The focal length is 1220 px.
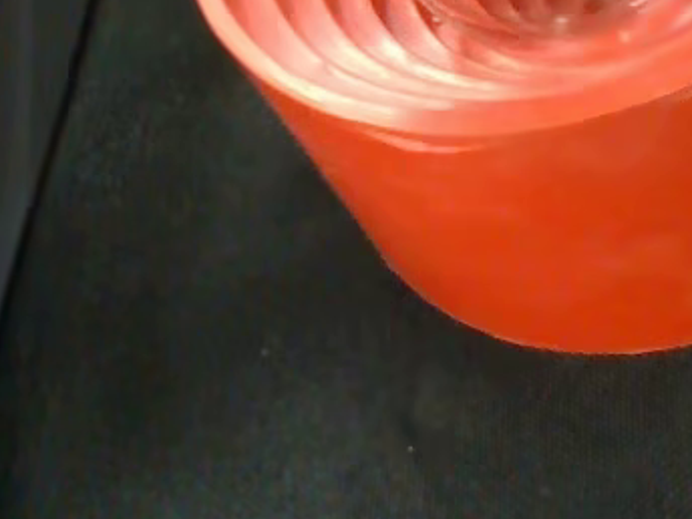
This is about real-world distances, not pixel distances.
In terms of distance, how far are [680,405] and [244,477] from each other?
58mm

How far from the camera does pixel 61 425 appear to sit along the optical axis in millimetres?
184

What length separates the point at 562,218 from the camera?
0.426 ft

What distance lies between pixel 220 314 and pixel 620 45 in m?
0.072

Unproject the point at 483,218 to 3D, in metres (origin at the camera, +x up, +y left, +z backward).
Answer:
(0.004, -0.015, -0.133)

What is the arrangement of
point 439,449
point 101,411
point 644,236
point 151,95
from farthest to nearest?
point 151,95
point 101,411
point 439,449
point 644,236

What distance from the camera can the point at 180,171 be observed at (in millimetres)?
202

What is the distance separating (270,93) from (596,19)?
4.3cm

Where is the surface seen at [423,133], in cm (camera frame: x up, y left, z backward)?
(1.3, -0.8, -12.3)

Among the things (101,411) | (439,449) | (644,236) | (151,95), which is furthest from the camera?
(151,95)

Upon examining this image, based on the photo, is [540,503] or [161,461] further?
[161,461]

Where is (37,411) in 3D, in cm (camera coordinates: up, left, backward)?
(-2.2, 4.5, -18.7)

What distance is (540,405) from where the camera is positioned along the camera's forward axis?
15.5 centimetres

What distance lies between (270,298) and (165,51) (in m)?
0.061

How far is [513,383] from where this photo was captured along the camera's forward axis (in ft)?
0.518

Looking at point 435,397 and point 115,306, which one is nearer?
point 435,397

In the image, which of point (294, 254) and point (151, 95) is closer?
point (294, 254)

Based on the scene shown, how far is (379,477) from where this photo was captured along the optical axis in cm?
15.9

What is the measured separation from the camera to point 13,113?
0.642 ft

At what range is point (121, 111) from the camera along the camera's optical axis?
0.706 feet

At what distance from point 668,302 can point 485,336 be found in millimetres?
29

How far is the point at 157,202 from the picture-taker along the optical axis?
0.200 m

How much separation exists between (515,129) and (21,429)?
0.329 feet
